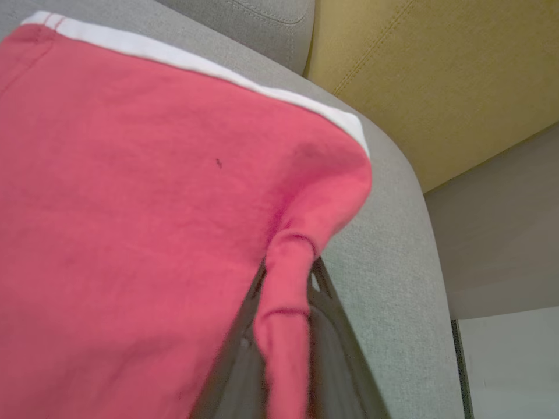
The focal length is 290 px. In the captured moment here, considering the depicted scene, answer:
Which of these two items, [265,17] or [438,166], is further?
[438,166]

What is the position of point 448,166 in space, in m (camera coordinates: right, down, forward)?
(0.273, -0.069, 0.460)

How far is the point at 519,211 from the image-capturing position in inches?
15.76

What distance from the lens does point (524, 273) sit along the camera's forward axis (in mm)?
373

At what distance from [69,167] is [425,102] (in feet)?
1.232

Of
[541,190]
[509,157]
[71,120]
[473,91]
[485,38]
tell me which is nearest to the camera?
[71,120]

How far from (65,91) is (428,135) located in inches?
16.05

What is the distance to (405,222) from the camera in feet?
0.895

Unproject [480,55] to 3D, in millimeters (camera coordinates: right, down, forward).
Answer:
(217, -166, 310)

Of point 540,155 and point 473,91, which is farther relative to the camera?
point 540,155

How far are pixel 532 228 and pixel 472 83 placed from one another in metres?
0.218

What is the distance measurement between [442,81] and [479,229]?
24.6cm

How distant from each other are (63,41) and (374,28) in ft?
0.985

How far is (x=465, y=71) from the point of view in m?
0.325

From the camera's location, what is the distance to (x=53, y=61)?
0.172m

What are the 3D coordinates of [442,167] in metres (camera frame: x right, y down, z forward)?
(0.263, -0.067, 0.462)

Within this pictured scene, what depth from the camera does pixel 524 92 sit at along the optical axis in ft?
1.121

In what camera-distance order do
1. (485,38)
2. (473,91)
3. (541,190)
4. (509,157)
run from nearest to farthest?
1. (485,38)
2. (473,91)
3. (541,190)
4. (509,157)

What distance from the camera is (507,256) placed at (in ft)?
1.301

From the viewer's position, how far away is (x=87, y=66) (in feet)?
0.586

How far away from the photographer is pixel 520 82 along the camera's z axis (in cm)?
33.1

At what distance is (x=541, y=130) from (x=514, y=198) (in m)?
0.100

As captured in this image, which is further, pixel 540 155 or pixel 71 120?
pixel 540 155
